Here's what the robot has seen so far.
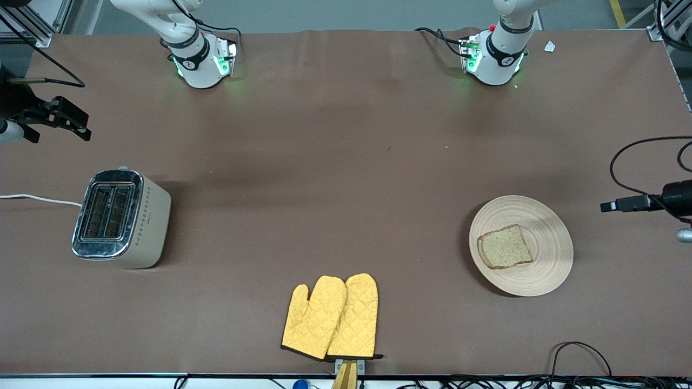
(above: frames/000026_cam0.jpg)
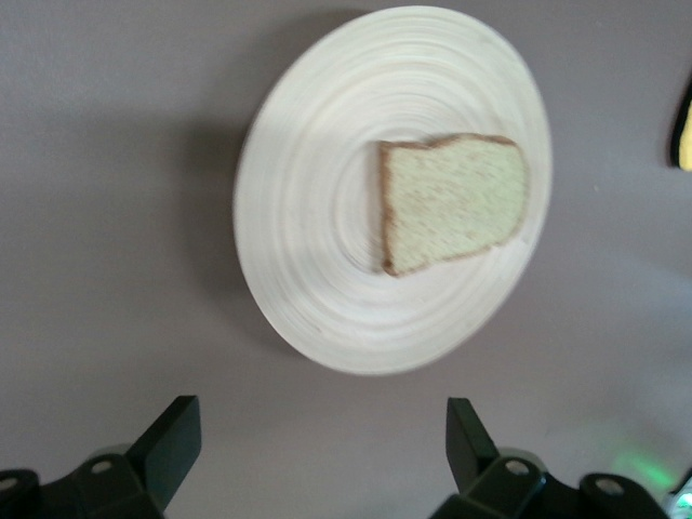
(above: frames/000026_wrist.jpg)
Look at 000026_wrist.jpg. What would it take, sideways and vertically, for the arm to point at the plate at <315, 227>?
The sideways and vertical offset from the gripper's axis to the plate at <315, 227> is 1.8 cm left and 7.6 cm up.
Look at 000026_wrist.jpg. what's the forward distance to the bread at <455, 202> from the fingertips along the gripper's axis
Looking down the gripper's axis, the fingertips are behind the bread at <455, 202> by 22.6 cm.
